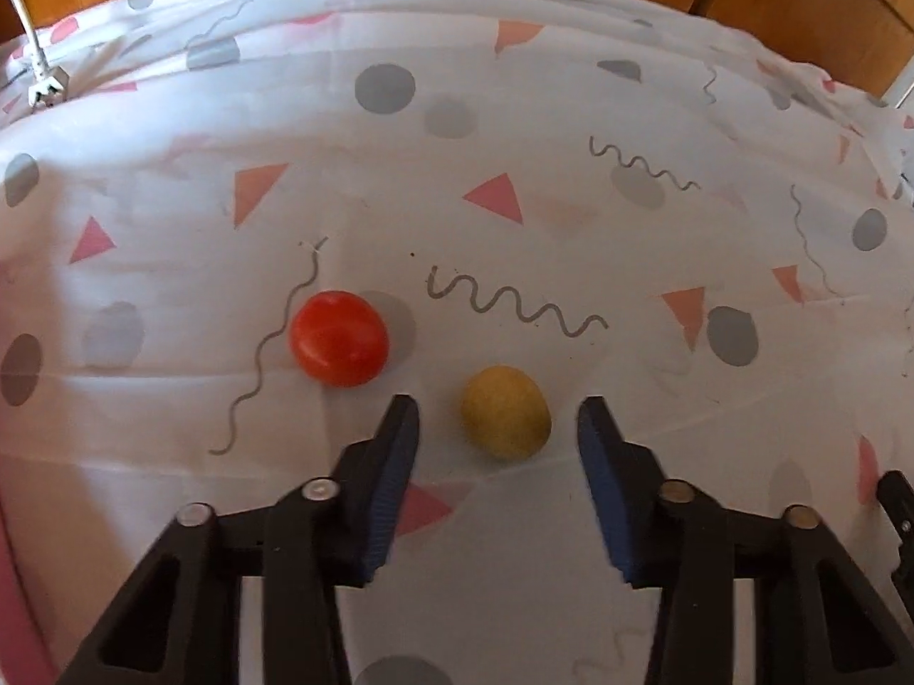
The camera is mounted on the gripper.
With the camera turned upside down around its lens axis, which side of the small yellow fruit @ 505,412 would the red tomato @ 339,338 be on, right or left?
Right.
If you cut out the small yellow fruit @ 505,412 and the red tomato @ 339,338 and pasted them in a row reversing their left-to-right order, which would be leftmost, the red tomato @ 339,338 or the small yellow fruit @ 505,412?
The small yellow fruit.
